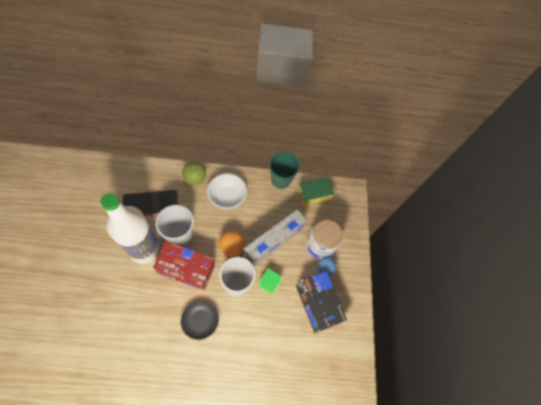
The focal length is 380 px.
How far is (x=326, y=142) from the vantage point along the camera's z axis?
81.12 inches

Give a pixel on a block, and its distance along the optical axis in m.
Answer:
(270, 281), 0.915 m

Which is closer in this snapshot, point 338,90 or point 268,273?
point 268,273

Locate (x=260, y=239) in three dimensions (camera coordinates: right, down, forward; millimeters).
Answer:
(-23, 89, 906)

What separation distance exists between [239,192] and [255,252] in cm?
21.2

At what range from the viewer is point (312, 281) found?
892mm

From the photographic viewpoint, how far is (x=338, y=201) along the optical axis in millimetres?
1063

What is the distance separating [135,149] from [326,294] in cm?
142.5

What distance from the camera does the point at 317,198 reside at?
102.5 centimetres

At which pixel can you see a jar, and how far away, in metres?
(324, 238), 0.911 metres

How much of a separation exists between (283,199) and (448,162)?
0.447 metres

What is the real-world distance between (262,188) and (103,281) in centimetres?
46.5

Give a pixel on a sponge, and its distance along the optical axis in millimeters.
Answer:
(315,191), 1032 millimeters

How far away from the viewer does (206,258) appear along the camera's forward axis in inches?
35.14

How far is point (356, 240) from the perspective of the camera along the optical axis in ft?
3.344

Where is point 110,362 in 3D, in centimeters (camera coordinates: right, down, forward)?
(-35.5, 35.5, 85.4)

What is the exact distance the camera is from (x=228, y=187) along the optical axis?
3.437ft

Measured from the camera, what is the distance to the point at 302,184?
1037 millimetres

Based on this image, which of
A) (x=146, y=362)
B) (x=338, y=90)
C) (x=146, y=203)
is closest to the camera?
(x=146, y=362)

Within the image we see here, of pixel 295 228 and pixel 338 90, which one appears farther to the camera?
pixel 338 90

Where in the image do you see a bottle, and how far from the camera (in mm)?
[130, 229], 766 mm
